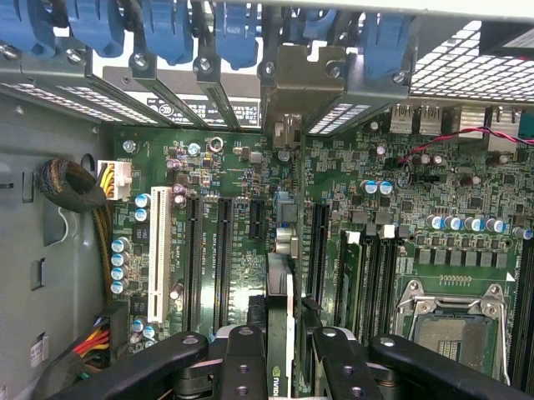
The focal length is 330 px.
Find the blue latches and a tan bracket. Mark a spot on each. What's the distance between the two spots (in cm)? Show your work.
Blue latches: pixel (167, 29), depth ≈ 8.8 cm
Tan bracket: pixel (292, 82), depth ≈ 10.4 cm
Gap across the image ≈ 3.6 cm
Depth gap = 10.4 − 8.8 = 1.6 cm
Total distance = √(gap across the image² + depth gap²) = √(3.6² + 1.6²) = 3.9 cm
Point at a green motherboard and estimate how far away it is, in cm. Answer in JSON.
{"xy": [209, 167], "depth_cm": 21.3}
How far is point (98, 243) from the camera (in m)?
0.211
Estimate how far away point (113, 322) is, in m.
0.200
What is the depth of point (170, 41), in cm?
9.0
